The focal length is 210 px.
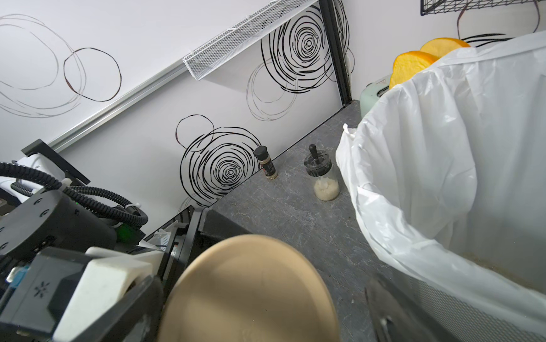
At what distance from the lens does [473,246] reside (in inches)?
13.18

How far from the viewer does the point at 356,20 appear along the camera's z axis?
654mm

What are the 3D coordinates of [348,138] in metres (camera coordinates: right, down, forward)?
(0.096, -0.039, 0.271)

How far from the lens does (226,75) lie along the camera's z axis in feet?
2.127

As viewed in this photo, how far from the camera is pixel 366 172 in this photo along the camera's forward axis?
0.193 metres

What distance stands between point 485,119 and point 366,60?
0.541 metres

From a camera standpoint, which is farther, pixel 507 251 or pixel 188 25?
pixel 188 25

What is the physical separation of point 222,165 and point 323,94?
464 millimetres

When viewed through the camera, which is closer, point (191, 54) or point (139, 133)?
point (191, 54)

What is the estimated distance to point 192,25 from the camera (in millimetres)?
554

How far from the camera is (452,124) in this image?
26.1cm

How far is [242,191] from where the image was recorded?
2.349 ft

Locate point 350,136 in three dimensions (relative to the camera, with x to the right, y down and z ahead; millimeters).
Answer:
(103, -43, 283)

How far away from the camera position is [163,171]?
68.4cm

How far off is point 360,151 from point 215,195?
0.672 meters

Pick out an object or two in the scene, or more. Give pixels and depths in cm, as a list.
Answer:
- tan lid [250,299]: 9.6 cm

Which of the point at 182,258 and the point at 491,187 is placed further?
the point at 491,187
